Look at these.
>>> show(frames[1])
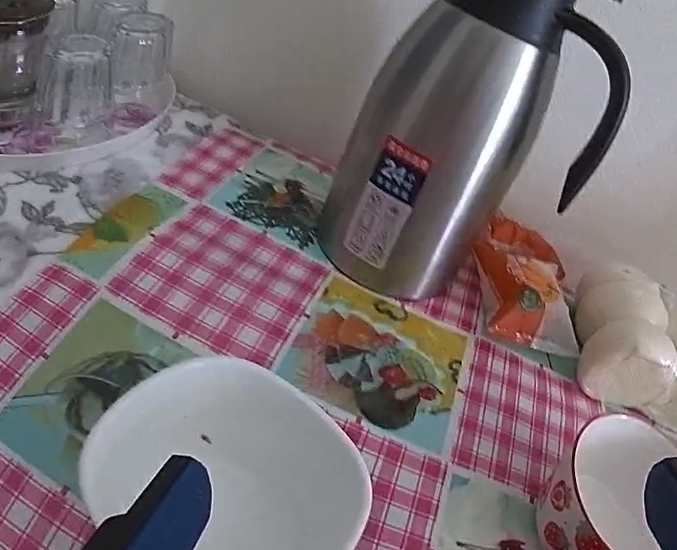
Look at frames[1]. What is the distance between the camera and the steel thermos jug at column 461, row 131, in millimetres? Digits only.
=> 315
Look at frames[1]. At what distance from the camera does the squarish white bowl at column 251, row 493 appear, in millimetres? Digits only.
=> 244
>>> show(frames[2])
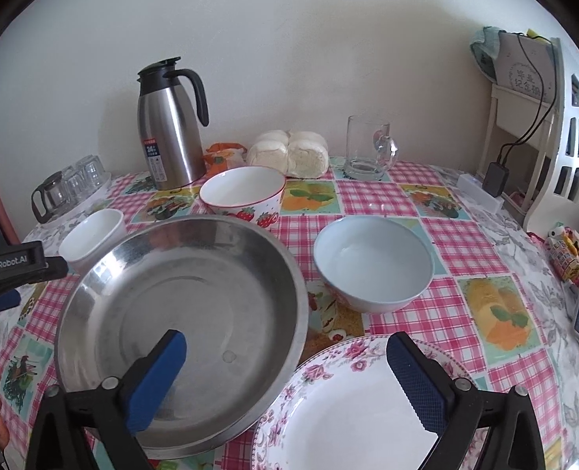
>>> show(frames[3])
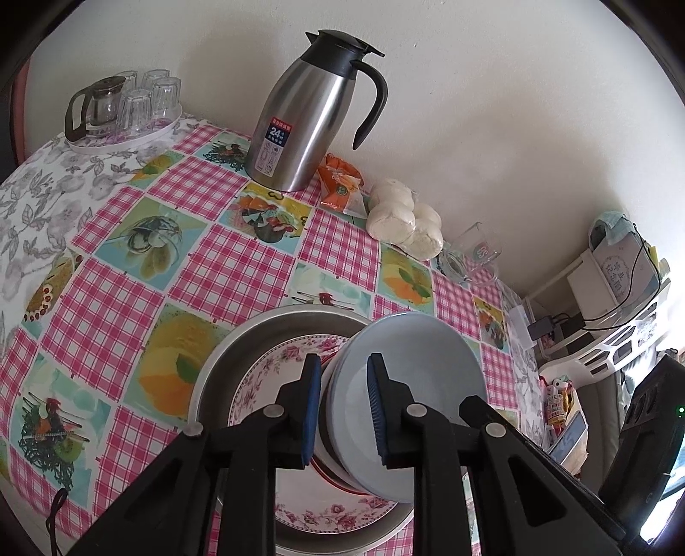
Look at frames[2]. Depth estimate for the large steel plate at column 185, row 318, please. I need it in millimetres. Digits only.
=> 188
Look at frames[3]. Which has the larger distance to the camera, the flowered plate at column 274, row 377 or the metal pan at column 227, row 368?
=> flowered plate
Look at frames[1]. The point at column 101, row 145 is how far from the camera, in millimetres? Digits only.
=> 401
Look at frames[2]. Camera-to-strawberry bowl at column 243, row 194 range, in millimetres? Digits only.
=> 357
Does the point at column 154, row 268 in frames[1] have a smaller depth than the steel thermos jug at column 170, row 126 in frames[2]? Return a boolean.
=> True
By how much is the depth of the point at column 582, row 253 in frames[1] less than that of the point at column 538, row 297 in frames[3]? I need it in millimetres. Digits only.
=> 195
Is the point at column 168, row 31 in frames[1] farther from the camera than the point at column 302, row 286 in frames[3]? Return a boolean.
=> True
